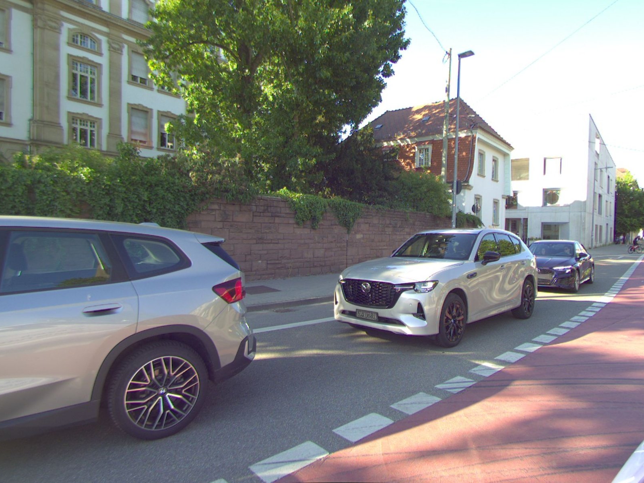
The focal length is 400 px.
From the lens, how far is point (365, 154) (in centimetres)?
1831

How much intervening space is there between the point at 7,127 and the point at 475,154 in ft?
95.3

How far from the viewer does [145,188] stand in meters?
9.53

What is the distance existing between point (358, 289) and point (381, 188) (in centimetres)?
1336

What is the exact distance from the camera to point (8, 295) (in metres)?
2.63

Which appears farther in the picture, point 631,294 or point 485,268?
point 631,294

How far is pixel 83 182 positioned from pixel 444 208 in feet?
50.6

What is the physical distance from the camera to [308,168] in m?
15.7

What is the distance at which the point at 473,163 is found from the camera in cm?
2498

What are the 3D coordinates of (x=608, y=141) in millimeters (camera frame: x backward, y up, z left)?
(-49935, 12438, -37137)

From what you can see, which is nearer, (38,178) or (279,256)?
(38,178)

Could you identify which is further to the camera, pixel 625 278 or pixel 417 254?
pixel 625 278

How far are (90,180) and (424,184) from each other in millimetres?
14665

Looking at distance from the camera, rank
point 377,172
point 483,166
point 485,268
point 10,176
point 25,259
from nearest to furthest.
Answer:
point 25,259 → point 485,268 → point 10,176 → point 377,172 → point 483,166

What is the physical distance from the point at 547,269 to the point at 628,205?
223 feet

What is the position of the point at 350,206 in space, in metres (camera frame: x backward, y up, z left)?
(-14.44, 1.21, -1.04)

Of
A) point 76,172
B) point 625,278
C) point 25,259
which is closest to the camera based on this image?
point 25,259

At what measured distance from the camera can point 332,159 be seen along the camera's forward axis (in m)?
17.8

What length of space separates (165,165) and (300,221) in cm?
416

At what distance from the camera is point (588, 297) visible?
9577 mm

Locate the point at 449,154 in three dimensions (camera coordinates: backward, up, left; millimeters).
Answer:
(-26161, 5566, -8505)

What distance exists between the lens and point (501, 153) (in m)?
30.0

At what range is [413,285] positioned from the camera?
17.3 ft
